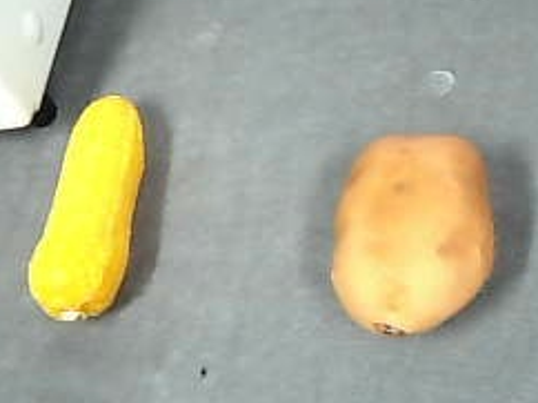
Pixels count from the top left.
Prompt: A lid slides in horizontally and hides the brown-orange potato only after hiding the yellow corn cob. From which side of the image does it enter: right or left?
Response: Left

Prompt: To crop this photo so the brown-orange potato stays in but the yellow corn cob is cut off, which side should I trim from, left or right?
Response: Left

